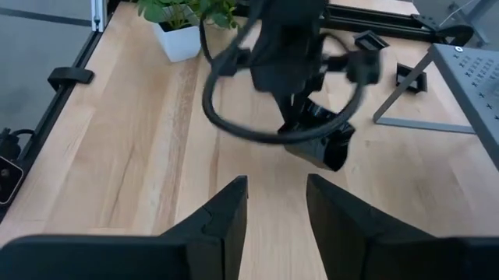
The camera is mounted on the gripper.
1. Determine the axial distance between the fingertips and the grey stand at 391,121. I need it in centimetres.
33.2 centimetres
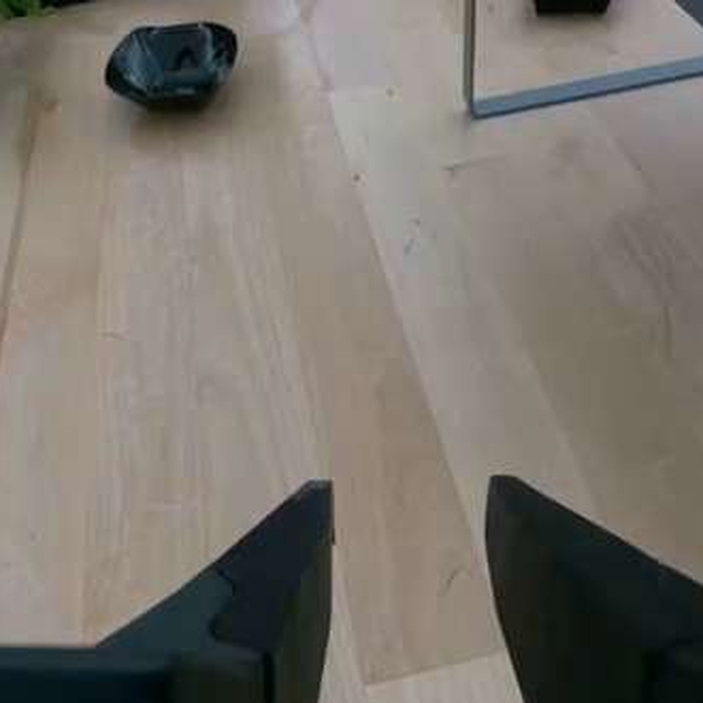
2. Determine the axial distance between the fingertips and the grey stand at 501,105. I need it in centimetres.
33.4 centimetres
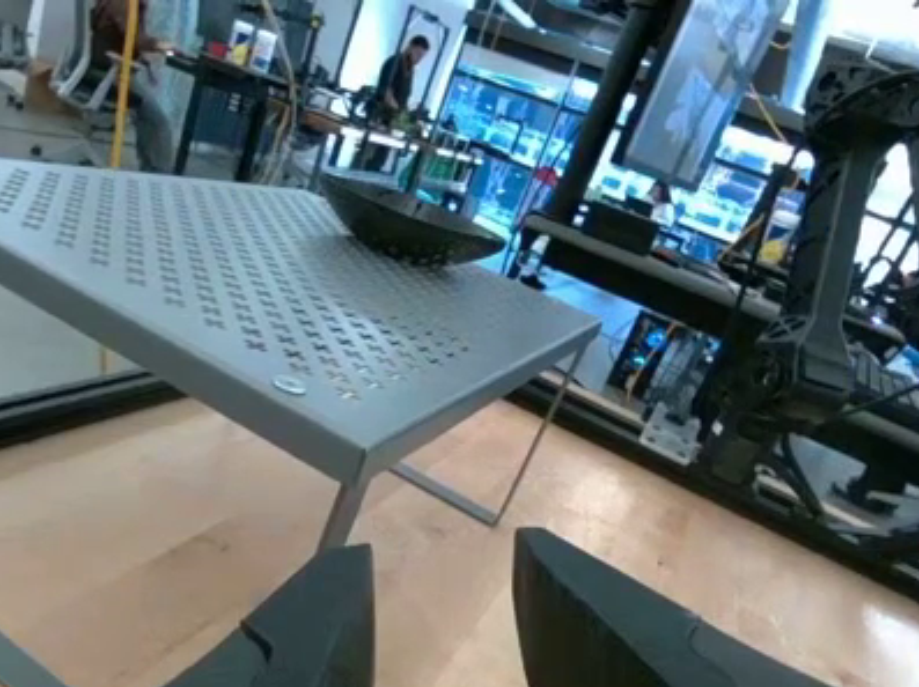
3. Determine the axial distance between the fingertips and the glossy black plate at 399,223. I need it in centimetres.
30.5 centimetres
